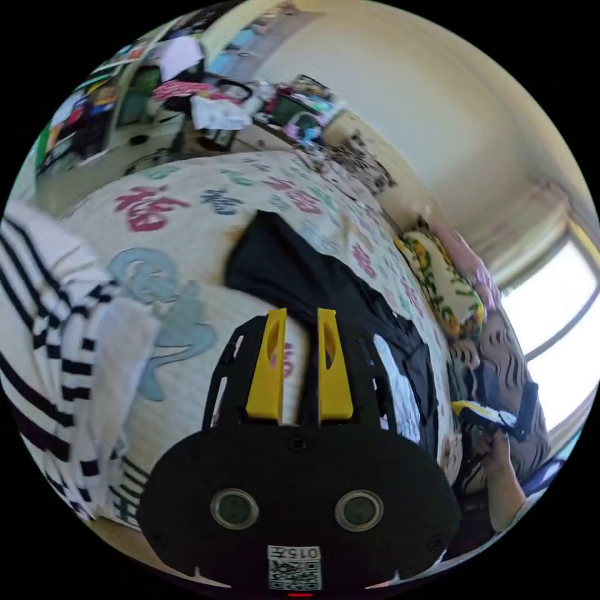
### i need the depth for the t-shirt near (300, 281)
12.7 inches

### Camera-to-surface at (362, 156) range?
51.8 inches

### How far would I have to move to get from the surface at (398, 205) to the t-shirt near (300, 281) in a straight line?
86.4 inches

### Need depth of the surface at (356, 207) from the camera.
45.0 inches

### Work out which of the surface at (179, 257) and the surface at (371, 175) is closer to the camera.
the surface at (179, 257)

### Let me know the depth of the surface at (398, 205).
68.9 inches

